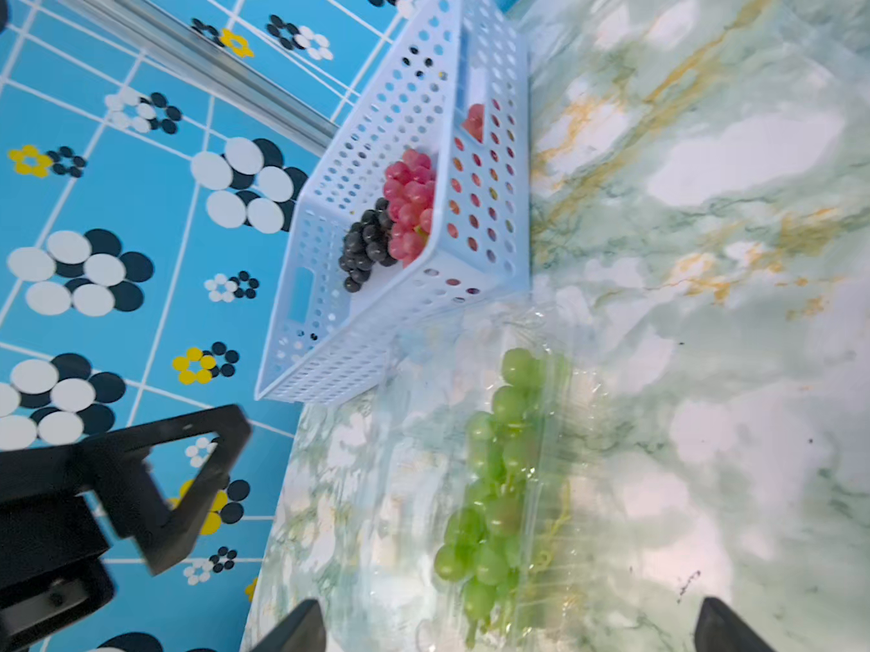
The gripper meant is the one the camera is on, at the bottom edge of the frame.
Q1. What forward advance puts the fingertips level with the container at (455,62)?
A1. 25.1 cm.

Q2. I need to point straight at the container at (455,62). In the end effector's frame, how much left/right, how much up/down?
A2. Left 2.9 cm and up 13.1 cm.

